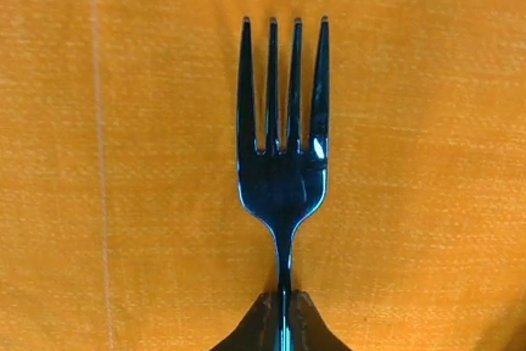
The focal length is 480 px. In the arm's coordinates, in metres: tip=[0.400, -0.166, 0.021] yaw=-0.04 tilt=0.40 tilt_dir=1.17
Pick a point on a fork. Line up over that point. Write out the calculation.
Fork: at (283, 180)
Spot straight below the gripper: (283, 304)
Gap right in the image ≈ -0.001 m
Gap up in the image ≈ 0.043 m
Image right, in the arm's axes = (cos(yaw), sin(yaw)) = (cos(-0.04), sin(-0.04)) = (0.999, -0.040)
Image up, in the arm's axes = (-sin(yaw), cos(yaw)) = (0.040, 0.999)
Move = gap right · image right + gap up · image up = -0.001 · (0.999, -0.040) + 0.043 · (0.040, 0.999) = (0.001, 0.043) m
Target = tip + move = (0.400, -0.166) + (0.001, 0.043) = (0.401, -0.123) m
Distance to move = √(0.001² + 0.043²) = 0.043 m
Lined up before the move (within 0.02 m)? 0.043 ≥ 0.02, so no
